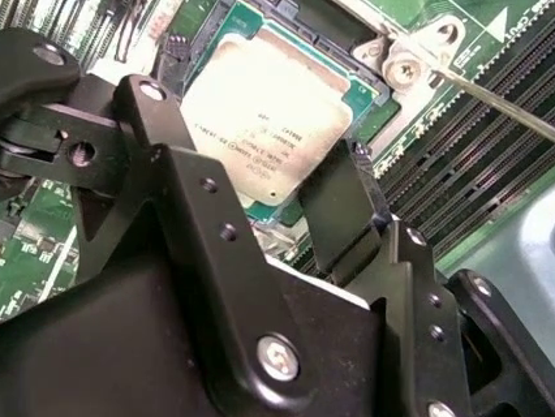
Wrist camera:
- What's the distance from my viewpoint to the spot at pixel (x=338, y=8)?
[A] 8 cm
[B] 13 cm
- B
- From the camera's point of view, is the spot at pixel (x=459, y=157) more than 20 cm away?
[A] Yes
[B] No
- B
- Where along the depth axis is the spot at pixel (x=249, y=141), counting from the camera?
[A] 14 cm
[B] 9 cm
- A
- What's the depth to the spot at pixel (x=499, y=259)?
[A] 17 cm
[B] 9 cm
- A
